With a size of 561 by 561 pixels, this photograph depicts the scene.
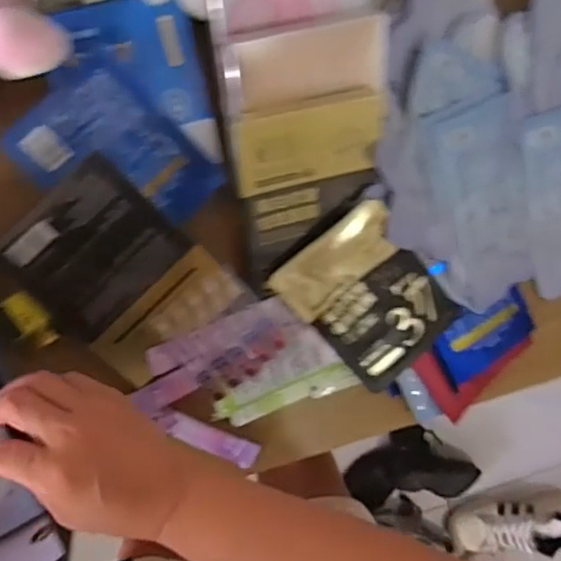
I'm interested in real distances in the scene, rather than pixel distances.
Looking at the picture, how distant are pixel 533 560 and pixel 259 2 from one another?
48.04 inches

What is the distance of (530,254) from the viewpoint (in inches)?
25.66

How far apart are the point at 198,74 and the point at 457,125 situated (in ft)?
0.802

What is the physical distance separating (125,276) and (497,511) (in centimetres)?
106.0

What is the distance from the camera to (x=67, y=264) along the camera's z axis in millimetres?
496

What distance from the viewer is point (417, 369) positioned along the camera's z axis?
61.9 cm

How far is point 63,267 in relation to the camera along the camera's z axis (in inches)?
19.51

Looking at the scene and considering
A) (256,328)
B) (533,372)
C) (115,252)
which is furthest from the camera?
(533,372)

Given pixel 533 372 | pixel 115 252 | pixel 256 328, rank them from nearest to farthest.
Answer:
pixel 115 252, pixel 256 328, pixel 533 372

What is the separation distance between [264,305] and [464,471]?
893mm

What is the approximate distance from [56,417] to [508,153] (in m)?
0.468

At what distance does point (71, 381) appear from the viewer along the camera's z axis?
40.3 centimetres

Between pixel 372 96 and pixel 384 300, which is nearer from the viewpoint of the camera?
pixel 372 96

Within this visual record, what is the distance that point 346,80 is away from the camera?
49.8cm

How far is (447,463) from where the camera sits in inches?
49.91

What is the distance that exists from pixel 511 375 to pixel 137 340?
17.82 inches

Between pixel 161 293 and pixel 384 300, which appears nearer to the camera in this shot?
pixel 161 293

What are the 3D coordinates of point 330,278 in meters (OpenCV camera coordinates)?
(0.045, -0.003, 0.565)

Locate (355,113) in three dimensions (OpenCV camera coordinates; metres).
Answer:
(0.062, -0.140, 0.510)

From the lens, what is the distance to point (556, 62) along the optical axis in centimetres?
60.1

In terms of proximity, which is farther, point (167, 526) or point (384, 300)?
point (384, 300)

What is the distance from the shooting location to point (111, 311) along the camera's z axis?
52.3 centimetres

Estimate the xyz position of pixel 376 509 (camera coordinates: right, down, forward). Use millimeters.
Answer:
(182, 439, 1257)
